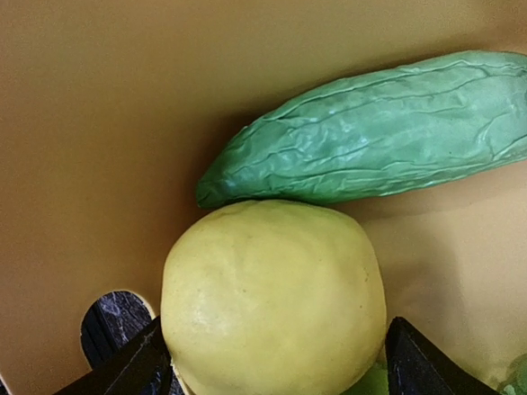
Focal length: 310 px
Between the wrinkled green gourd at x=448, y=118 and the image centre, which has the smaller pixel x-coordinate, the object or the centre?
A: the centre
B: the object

A

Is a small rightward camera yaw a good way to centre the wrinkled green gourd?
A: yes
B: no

A

